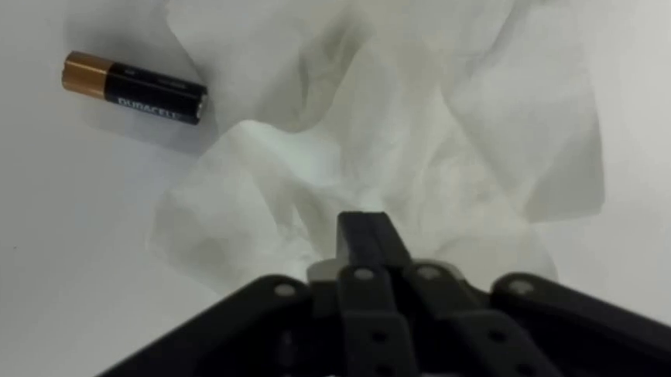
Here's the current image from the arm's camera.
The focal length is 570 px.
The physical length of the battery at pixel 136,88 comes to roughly 4.8cm.
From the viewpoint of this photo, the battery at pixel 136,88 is 18.3cm away.
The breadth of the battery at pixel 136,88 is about 1.4cm.
